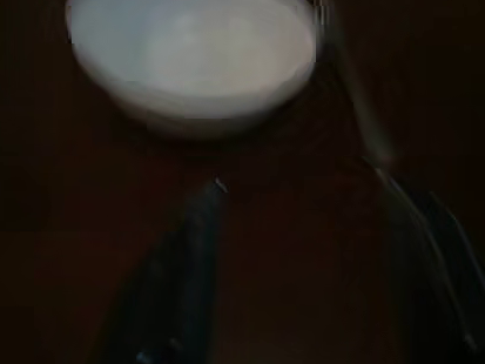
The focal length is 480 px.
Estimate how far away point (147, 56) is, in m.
0.330
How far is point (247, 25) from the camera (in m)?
0.346
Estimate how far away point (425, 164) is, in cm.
32.2
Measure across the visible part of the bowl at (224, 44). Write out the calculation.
Actual size ≈ 15.3 cm
Edges: (72, 44), (316, 44)
Size in pixels = 316 − 72 = 244 px
